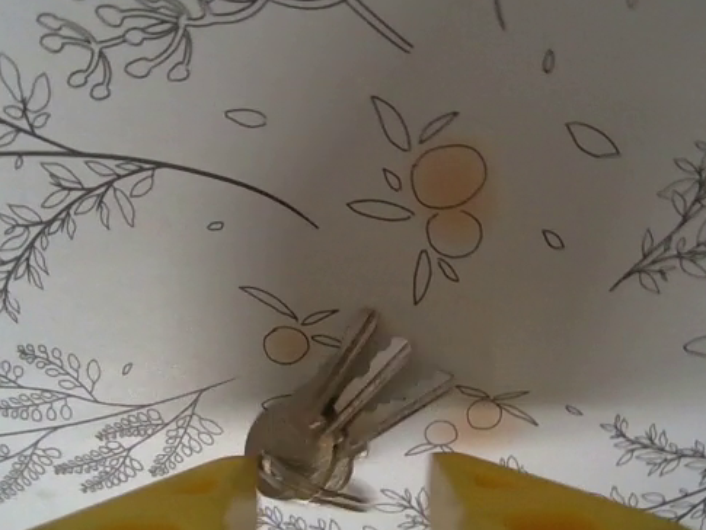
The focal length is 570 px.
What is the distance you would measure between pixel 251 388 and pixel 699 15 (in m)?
0.10

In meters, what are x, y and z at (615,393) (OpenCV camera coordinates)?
(0.049, 0.024, 0.108)

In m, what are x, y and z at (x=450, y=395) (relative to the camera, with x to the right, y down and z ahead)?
(0.018, 0.025, 0.109)

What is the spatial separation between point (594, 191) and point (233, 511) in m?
0.08

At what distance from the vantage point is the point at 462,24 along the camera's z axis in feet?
0.30

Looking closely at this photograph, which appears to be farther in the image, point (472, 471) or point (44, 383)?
point (44, 383)

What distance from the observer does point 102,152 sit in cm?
9.7

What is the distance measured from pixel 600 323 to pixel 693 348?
18 millimetres

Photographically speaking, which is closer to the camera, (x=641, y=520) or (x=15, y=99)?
(x=641, y=520)

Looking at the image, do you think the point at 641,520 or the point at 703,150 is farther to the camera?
the point at 703,150

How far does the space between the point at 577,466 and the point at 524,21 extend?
8.3cm

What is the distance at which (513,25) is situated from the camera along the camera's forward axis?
90 mm

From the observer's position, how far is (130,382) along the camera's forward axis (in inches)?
4.30

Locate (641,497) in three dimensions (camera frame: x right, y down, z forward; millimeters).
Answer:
(58, 46, 114)

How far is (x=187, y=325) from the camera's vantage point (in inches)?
4.16

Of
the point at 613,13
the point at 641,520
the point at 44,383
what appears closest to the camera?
the point at 641,520

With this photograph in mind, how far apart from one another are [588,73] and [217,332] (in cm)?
7.8

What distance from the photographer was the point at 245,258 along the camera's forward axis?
10.2 cm

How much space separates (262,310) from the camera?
0.344 feet

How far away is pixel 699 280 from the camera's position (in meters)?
0.10

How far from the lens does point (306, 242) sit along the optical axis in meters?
0.10

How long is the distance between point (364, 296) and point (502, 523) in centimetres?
4.6

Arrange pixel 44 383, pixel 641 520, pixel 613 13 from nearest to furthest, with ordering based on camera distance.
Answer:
1. pixel 641 520
2. pixel 613 13
3. pixel 44 383
